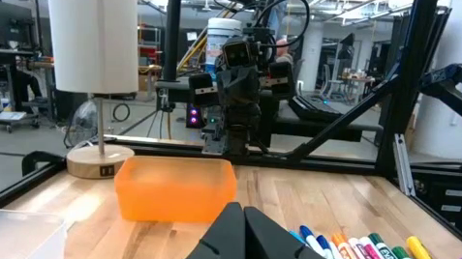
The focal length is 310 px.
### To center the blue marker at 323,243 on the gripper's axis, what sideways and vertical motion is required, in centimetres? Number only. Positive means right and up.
[11.9, -16.6]

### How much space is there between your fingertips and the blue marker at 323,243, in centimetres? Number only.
30.8

